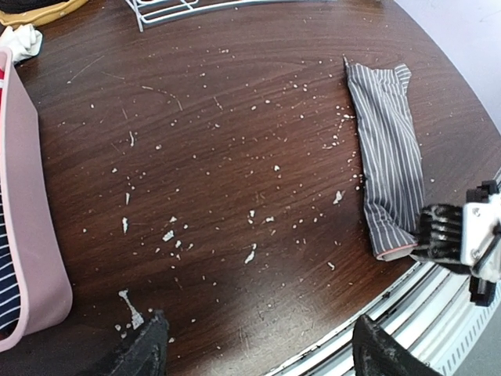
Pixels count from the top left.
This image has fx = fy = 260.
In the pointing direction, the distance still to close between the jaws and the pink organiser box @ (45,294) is two centimetres.
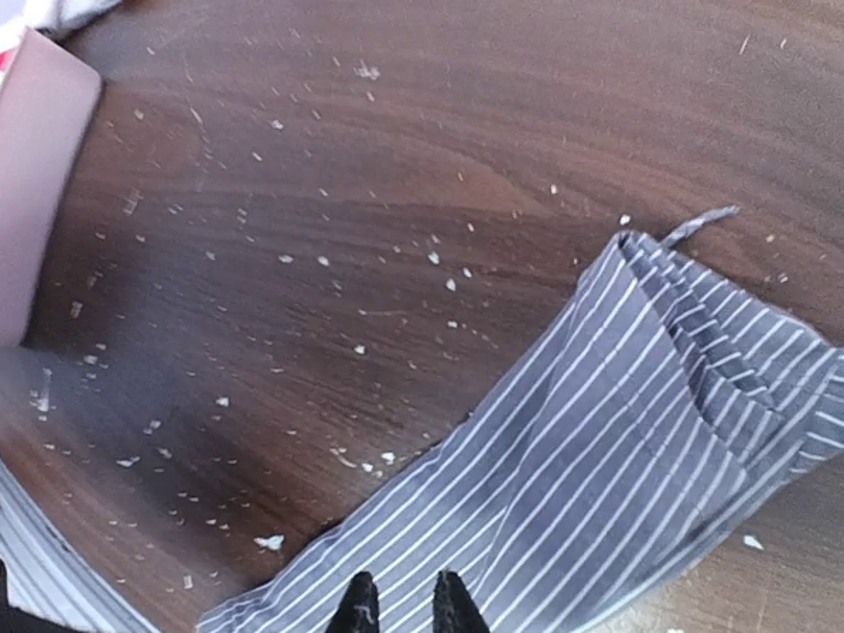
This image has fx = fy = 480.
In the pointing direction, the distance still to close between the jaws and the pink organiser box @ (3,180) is nineteen centimetres.
